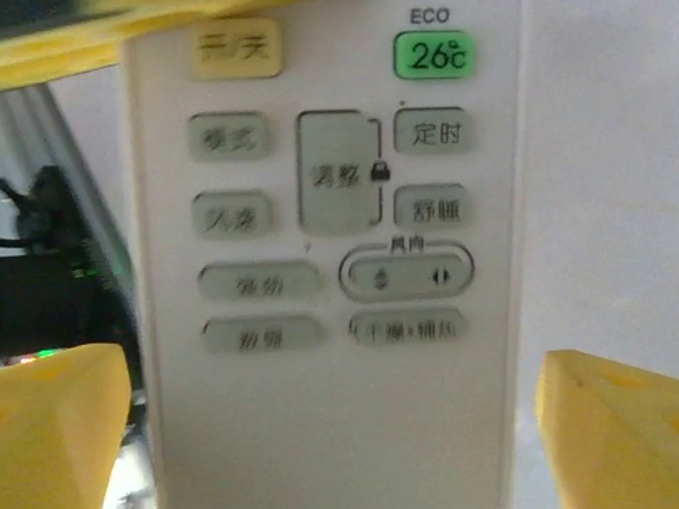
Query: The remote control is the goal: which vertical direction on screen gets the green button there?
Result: Down.
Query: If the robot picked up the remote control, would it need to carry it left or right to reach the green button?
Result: Right.
